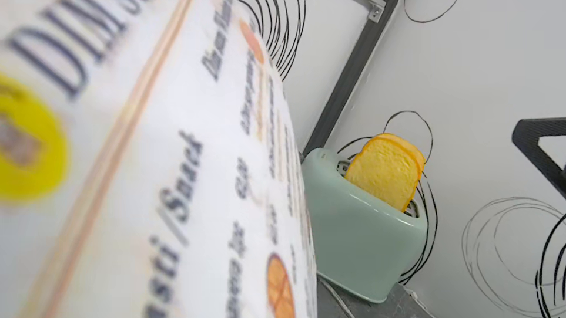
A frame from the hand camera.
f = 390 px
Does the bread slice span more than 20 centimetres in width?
No
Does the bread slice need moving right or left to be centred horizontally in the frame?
Left
